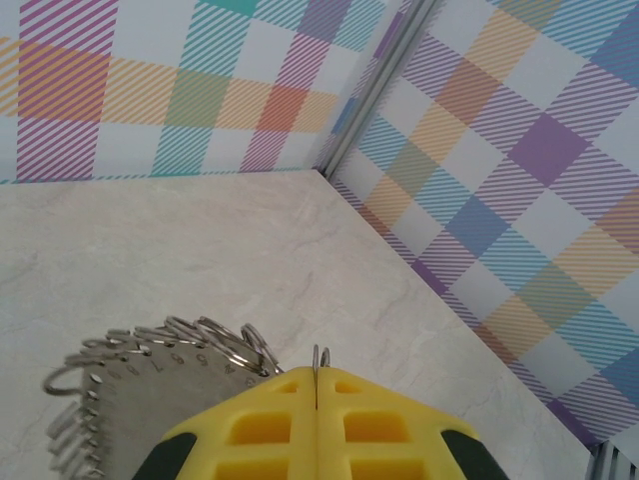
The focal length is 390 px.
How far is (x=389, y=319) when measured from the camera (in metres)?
0.612

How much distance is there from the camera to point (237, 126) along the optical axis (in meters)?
0.665

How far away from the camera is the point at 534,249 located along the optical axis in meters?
0.680

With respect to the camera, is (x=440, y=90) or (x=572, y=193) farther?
(x=440, y=90)

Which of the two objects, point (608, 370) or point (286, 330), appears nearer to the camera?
point (286, 330)

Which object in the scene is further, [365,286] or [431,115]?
[431,115]

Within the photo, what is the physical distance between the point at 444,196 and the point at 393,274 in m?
0.196

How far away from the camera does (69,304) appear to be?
15.41 inches

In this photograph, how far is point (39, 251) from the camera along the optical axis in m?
0.419

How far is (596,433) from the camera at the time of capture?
657 mm

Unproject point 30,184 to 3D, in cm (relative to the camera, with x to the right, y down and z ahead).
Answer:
(-35.0, -7.0, 47.8)

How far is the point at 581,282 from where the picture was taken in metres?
0.640

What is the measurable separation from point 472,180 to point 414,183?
11.8 cm

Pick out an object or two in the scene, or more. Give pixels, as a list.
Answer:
- keyring [151,352]

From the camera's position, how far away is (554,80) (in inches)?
24.47

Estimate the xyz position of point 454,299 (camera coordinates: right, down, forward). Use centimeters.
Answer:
(28.4, 11.7, 78.9)

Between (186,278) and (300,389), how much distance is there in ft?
1.428

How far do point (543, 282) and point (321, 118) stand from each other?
516 mm
